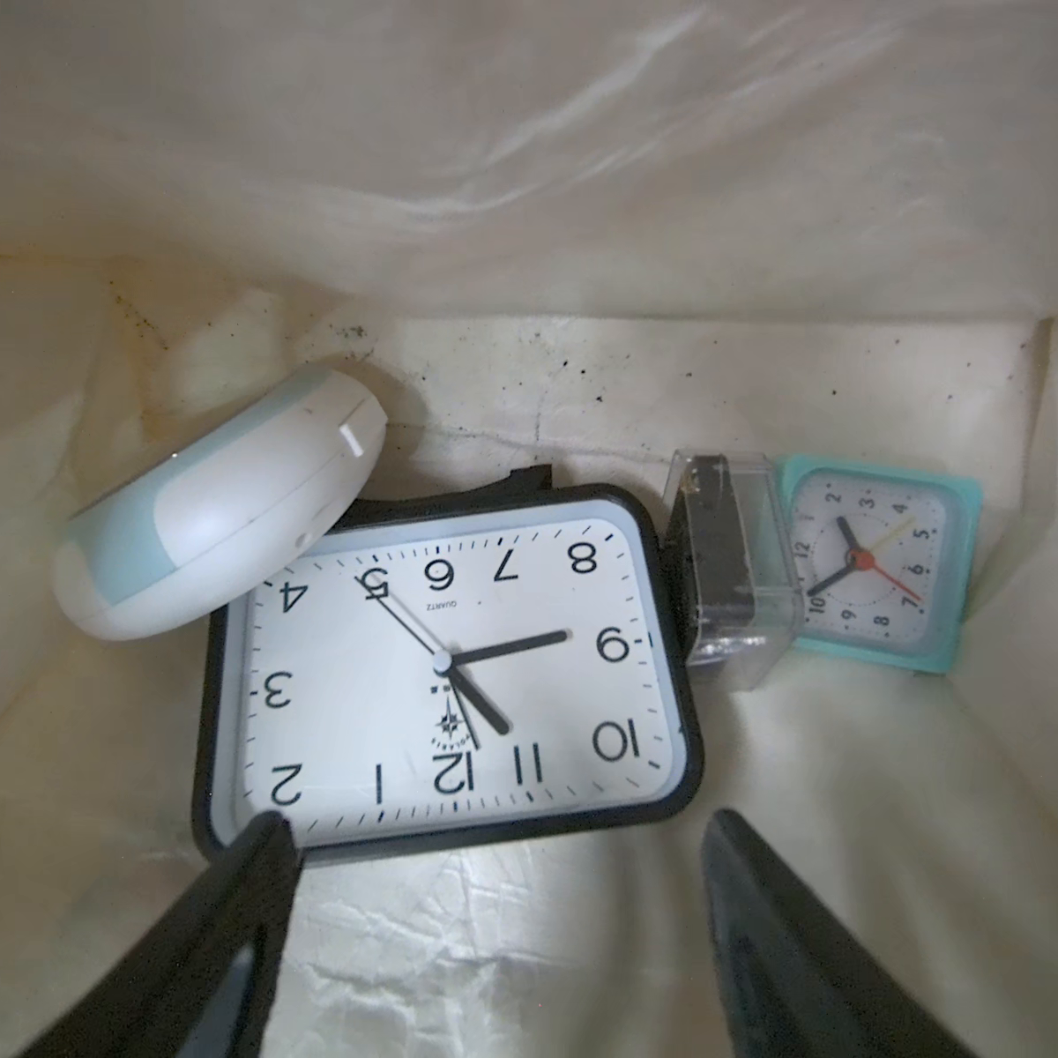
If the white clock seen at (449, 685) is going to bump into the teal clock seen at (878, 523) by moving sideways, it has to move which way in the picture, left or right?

Right.

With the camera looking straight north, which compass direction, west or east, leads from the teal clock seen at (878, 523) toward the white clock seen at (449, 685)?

West.

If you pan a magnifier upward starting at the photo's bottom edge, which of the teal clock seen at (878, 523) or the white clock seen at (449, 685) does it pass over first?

The white clock.

